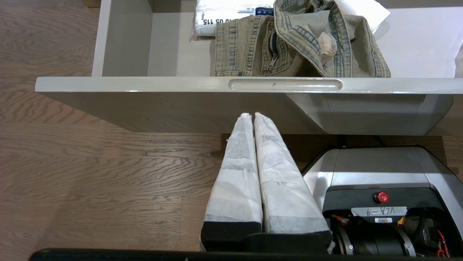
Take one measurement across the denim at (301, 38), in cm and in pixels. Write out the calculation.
Real size ~ 27.2 cm
Edges: (216, 38), (374, 38)
Apparent size = 374 - 216 = 158 px
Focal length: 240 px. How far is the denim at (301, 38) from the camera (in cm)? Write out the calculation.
Depth = focal length * real size / apparent size = 240 * 27.2 / 158 = 41.3 cm
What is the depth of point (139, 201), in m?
0.793
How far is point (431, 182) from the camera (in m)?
0.544
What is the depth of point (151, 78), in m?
0.251
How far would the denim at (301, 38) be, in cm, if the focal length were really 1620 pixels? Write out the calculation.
Depth = focal length * real size / apparent size = 1620 * 27.2 / 158 = 278.9 cm
